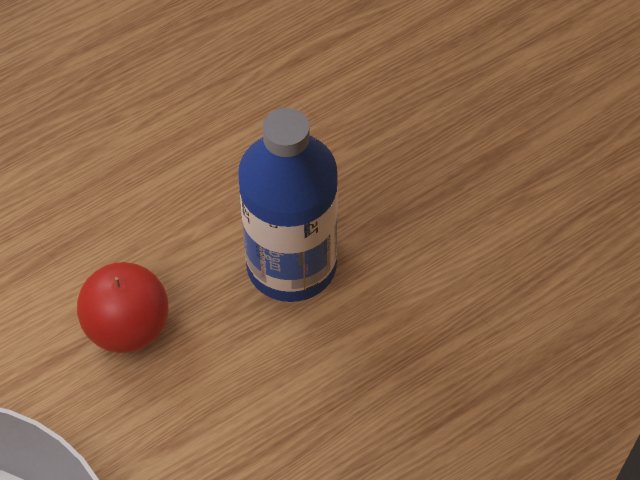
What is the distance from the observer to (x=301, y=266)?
1.13 metres

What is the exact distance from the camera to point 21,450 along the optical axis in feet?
3.54

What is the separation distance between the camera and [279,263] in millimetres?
1122

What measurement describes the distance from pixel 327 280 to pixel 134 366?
0.15 metres

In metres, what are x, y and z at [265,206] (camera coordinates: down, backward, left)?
(-0.022, -1.068, 0.036)

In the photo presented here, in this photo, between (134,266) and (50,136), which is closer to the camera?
(134,266)

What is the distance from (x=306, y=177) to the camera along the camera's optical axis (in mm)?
1059

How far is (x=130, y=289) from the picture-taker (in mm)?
1105

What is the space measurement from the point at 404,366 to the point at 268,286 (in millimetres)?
113

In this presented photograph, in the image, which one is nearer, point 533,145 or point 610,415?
point 610,415

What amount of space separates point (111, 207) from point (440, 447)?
12.18 inches

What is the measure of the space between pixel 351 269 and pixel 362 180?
7.9cm

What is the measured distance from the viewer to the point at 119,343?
3.640ft

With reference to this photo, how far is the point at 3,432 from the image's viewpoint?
1.08m

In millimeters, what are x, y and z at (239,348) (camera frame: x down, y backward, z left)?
(77, -1146, 57)

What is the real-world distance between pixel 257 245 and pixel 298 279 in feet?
0.14

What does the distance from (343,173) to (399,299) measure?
117 mm

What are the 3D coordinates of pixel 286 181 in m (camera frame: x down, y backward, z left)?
(-0.038, -1.056, 0.022)

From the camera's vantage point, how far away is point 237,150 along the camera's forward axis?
123.7cm

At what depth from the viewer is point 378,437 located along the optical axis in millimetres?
1109
